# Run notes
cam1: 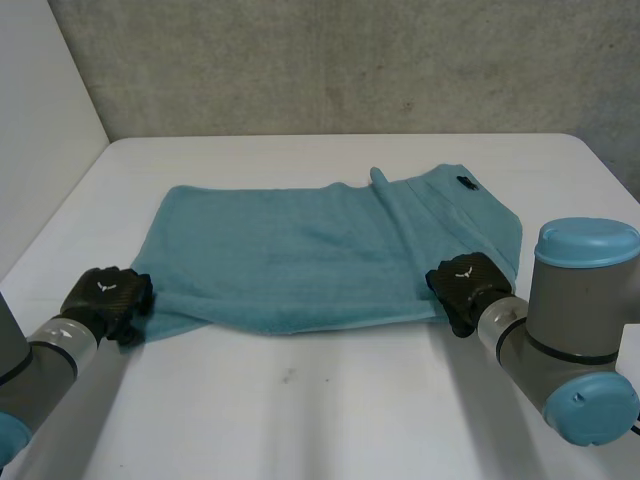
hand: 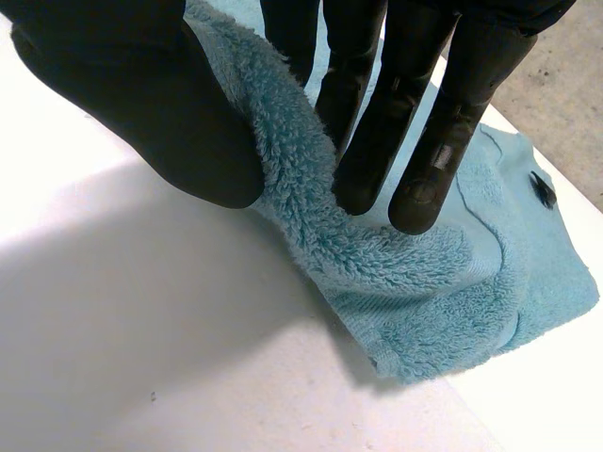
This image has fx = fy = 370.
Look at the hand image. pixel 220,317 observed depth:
19 cm.
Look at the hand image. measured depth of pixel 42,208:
18 cm.
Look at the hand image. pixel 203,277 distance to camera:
19 cm.
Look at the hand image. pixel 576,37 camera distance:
51 cm.
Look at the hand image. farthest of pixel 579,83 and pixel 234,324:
Pixel 579,83.
